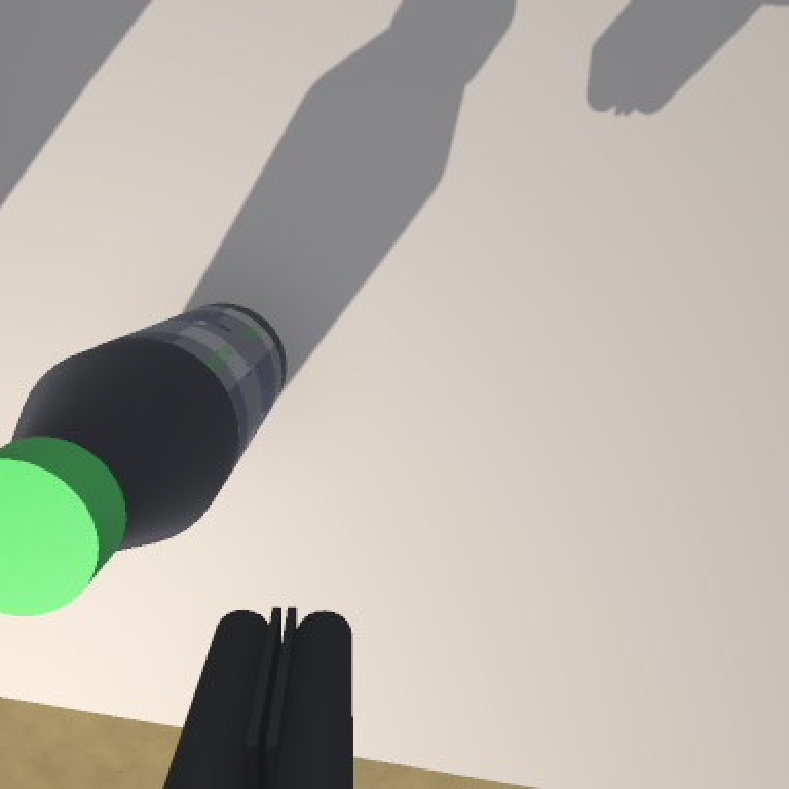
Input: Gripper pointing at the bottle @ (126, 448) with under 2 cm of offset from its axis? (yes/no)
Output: No.
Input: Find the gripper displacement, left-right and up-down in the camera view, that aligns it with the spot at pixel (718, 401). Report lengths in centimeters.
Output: Right by 16.7 cm, up by 0.3 cm.
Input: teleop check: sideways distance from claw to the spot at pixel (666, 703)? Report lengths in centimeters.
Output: Right by 16.2 cm.
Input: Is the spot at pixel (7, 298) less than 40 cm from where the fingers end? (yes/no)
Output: Yes.
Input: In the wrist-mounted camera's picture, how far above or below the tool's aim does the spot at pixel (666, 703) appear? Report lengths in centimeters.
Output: Down by 14.5 cm.
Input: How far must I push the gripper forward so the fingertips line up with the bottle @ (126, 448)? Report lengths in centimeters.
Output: 2.6 cm.
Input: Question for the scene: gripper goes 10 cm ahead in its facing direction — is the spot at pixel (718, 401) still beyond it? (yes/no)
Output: Yes.
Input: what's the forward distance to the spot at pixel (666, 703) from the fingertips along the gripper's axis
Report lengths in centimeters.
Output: 15.5 cm.
